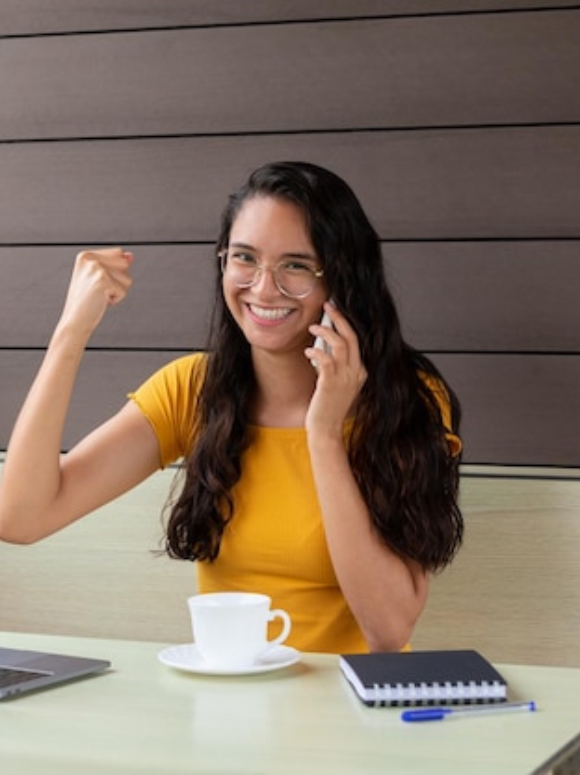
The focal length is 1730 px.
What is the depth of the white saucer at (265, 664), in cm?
195.3
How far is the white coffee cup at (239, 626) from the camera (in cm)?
192.2
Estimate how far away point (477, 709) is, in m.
1.749
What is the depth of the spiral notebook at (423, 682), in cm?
179.7
